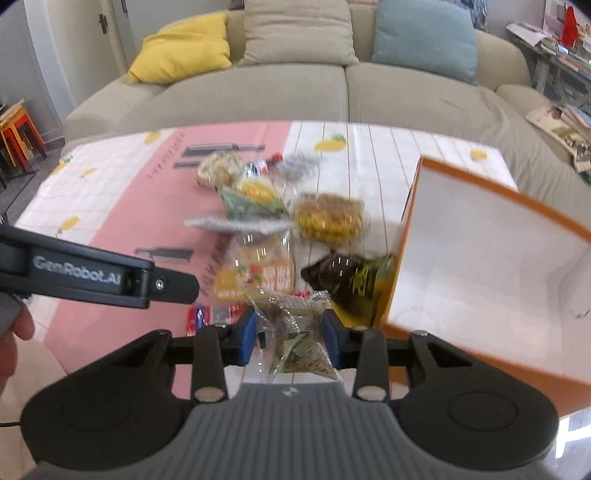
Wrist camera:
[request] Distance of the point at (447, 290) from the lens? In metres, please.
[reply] 0.294 metres from the camera.
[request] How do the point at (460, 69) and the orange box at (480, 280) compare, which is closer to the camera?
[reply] The orange box at (480, 280) is the nearer one.
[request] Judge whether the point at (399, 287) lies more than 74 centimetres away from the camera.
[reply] no
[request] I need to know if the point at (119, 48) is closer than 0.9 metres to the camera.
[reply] no
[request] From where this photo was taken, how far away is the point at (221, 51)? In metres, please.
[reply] 0.864 metres from the camera.
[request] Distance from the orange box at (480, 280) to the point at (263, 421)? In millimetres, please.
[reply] Roughly 352 millimetres in a straight line.
